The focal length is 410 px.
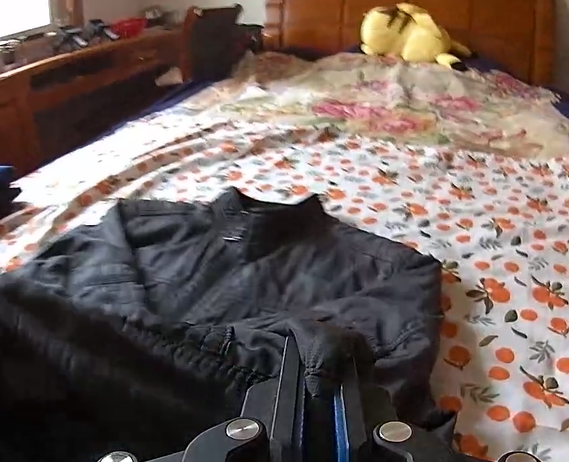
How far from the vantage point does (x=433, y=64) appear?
5.395ft

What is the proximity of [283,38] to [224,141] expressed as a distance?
4.421ft

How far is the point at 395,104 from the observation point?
1.307 metres

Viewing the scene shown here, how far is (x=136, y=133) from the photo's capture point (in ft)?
3.710

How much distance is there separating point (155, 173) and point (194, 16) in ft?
3.170

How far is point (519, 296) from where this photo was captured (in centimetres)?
45.9

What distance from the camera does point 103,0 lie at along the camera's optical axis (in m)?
1.939

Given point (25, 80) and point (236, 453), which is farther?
point (25, 80)

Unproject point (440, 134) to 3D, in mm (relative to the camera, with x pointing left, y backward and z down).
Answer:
(-416, -1026, -264)

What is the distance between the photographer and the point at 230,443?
70 mm

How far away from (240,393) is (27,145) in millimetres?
1565

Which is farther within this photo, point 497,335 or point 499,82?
point 499,82

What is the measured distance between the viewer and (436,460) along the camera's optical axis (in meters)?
0.063

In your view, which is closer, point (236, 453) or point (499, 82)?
point (236, 453)

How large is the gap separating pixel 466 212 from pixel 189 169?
566 millimetres

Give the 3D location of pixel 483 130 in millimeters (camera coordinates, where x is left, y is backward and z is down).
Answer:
(-554, -1033, -290)

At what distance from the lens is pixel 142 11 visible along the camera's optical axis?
223.2 centimetres

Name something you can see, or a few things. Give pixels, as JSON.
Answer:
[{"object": "black jacket", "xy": [215, 273]}]
